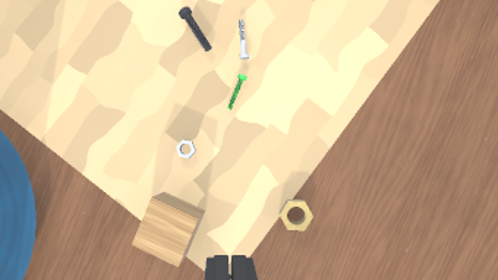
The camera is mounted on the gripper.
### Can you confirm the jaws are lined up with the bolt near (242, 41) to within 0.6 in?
no

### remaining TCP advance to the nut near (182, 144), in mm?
213 mm from the fingertips.

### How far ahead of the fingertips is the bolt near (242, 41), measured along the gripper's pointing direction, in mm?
Close to 253 mm.

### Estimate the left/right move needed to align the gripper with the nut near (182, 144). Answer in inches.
Roughly 1.2 in to the left for the nut near (182, 144).

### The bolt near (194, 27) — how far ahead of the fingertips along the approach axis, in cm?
26.4 cm along the approach axis.

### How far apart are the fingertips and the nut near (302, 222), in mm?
The nut near (302, 222) is 213 mm away.

